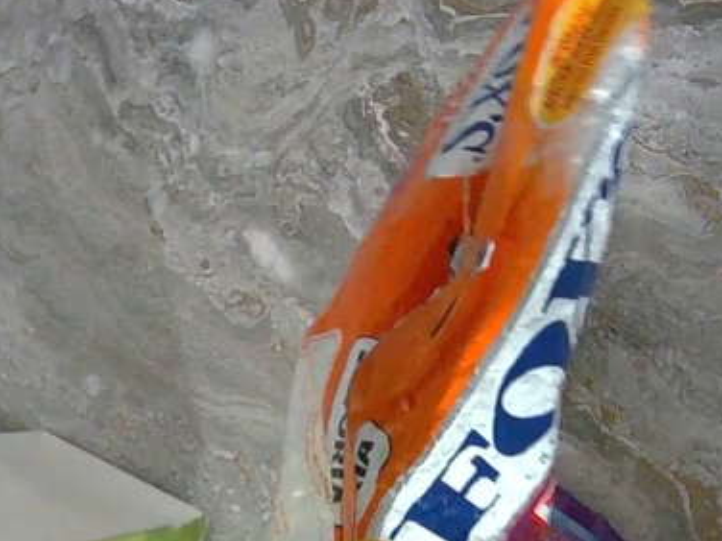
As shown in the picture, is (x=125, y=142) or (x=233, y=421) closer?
(x=233, y=421)

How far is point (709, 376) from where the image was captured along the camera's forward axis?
25.5 centimetres

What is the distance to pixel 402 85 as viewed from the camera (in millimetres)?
319

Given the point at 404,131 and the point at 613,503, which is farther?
the point at 404,131

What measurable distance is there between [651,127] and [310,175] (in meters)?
0.139

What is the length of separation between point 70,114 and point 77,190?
44 millimetres

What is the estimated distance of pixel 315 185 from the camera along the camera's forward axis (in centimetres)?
32.8

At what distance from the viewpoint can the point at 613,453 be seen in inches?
10.36

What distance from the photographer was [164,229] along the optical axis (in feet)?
1.173

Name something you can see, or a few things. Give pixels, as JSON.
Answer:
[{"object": "orange packet", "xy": [486, 279]}]

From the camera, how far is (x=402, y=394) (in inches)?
3.68

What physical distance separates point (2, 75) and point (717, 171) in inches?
14.58

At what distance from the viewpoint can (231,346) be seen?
0.332 meters

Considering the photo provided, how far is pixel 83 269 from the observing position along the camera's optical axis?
37.5 centimetres

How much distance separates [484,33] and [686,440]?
0.173 metres

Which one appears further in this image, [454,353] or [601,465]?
[601,465]

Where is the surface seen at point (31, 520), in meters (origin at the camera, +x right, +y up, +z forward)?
(-0.119, -0.091, 0.263)

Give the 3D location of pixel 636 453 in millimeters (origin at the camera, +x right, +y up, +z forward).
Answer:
(95, -64, 260)
